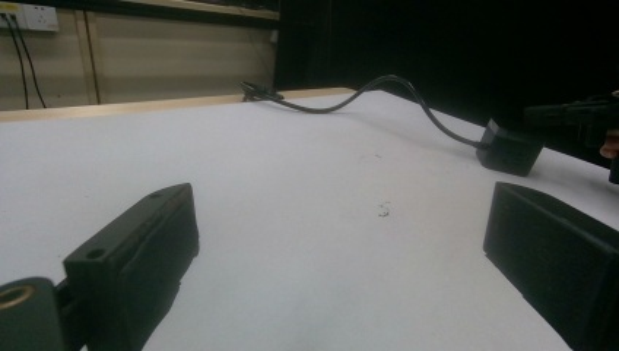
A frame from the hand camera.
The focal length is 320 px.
Which has the larger distance to the camera, pixel [295, 179] or pixel [384, 265]?
Answer:
pixel [295, 179]
Estimate how far from the lens pixel [469, 41] is.
Answer:
0.732 m
What's the distance to the block at [511, 149] from the camera position?
Answer:
0.403 m
I'd like the distance from the camera to pixel [364, 269].
Answer:
0.220 m
Estimate depth: pixel [135, 132].
Answer:
0.332 m
